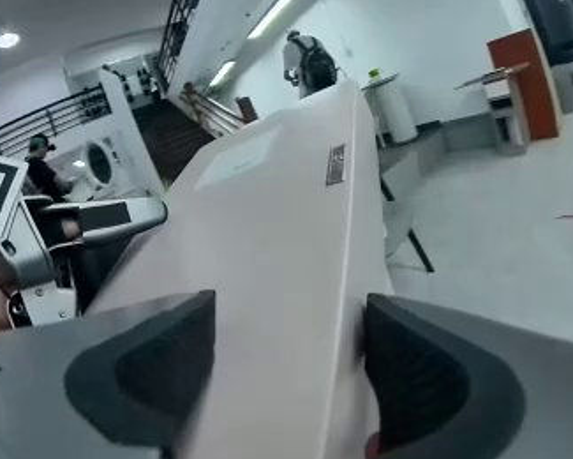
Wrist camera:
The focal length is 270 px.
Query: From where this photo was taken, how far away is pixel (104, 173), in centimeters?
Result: 328.8
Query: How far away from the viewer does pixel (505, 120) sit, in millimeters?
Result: 1942
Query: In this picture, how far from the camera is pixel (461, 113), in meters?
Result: 2.499
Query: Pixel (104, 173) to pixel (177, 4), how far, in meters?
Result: 3.586
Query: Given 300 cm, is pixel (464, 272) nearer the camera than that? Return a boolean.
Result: True
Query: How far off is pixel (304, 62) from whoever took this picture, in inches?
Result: 92.0
